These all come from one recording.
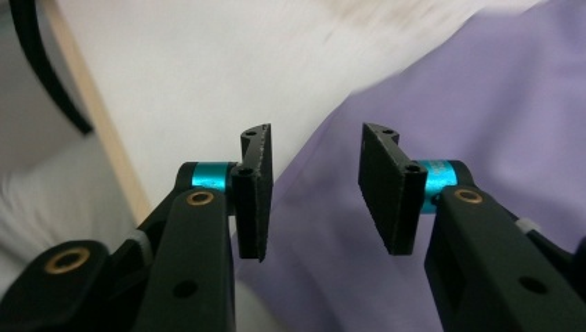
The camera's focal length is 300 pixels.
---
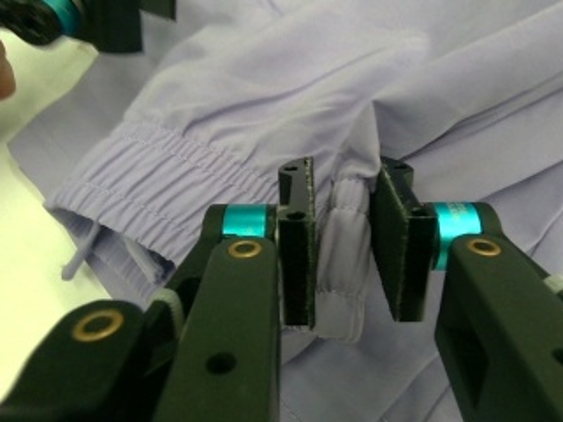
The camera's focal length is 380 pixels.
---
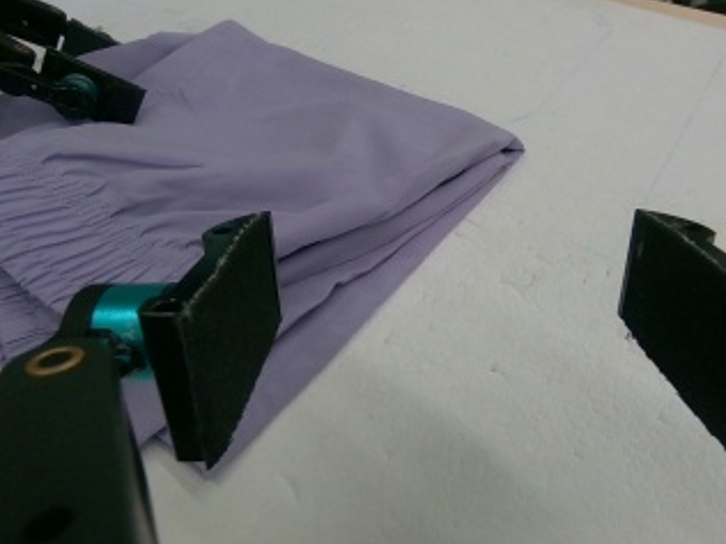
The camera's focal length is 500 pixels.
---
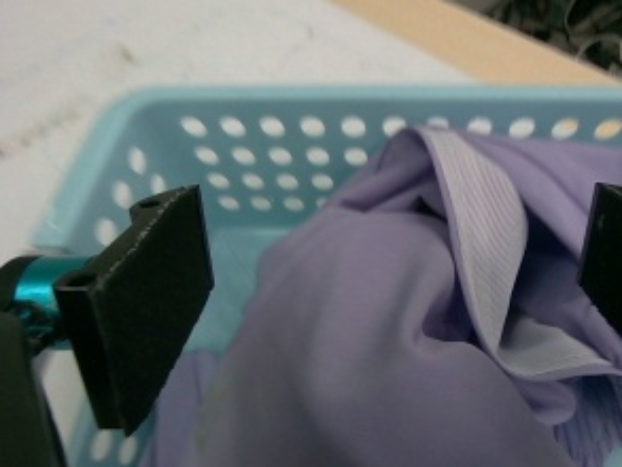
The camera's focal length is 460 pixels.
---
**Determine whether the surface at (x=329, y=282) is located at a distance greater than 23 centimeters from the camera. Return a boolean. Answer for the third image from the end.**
False

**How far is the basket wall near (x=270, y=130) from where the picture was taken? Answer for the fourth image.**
17.7 centimeters.

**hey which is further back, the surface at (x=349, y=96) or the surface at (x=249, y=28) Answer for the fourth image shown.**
My answer is the surface at (x=249, y=28).

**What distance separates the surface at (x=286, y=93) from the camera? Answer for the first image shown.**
15.3 centimeters or so.

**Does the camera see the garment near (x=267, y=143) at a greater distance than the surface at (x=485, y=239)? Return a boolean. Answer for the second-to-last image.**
True

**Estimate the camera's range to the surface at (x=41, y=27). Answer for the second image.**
The depth is 14.1 centimeters.

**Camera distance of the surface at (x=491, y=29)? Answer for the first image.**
Estimated at 16.9 centimeters.

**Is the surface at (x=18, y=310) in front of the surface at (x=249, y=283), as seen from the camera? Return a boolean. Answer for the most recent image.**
True

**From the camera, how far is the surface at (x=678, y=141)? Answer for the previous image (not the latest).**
Estimated at 23.9 centimeters.

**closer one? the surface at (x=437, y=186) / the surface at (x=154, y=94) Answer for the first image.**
I'd say the surface at (x=437, y=186).

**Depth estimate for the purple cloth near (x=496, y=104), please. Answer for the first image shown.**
Looks like 14.1 centimeters.

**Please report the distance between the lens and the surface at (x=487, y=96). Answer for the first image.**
Somewhere near 14.4 centimeters.

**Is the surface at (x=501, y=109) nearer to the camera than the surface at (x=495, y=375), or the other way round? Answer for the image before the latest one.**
The nearer one is the surface at (x=495, y=375).

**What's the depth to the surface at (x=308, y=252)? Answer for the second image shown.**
8.1 centimeters.

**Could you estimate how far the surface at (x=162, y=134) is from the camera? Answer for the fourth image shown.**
About 18.1 centimeters from the camera.

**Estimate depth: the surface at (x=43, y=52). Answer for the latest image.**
Close to 33.5 centimeters.

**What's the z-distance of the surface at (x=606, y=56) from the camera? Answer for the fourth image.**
Its depth is about 117.9 centimeters.

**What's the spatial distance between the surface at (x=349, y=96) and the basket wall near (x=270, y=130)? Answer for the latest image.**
My estimate is 3.5 centimeters.

